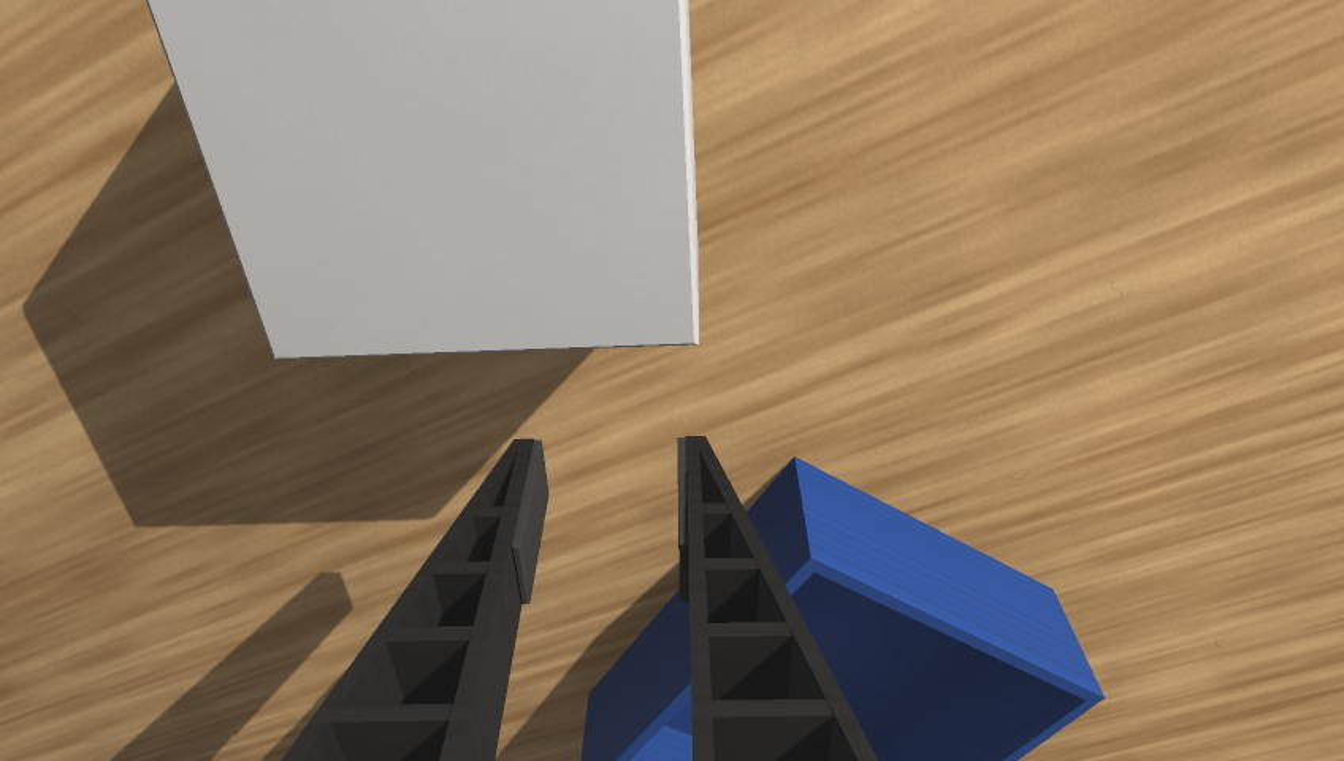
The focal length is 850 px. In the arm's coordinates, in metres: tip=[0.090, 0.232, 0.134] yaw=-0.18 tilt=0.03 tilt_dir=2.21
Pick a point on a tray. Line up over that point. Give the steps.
Tray: pixel (870, 642)
Where the gripper would land: (626, 353)
Error right in the picture ≈ 0.062 m
Error up in the picture ≈ -0.089 m
Picture right, in the arm's axes = (cos(yaw), sin(yaw)) = (cos(-0.18), sin(-0.18)) = (0.984, -0.179)
Picture up, in the arm's axes = (-sin(yaw), cos(yaw)) = (0.179, 0.984)
Move = error right × picture right + error up × picture up = 0.062 × (0.984, -0.179) + (-0.089) × (0.179, 0.984) = (0.045, -0.099) m
Target = tip + move = (0.090, 0.232) + (0.045, -0.099) = (0.135, 0.133) m
Distance to move = √(0.045² + (-0.099)²) = 0.109 m
Already lined up (within 0.02 m)? 0.109 ≥ 0.02, so no
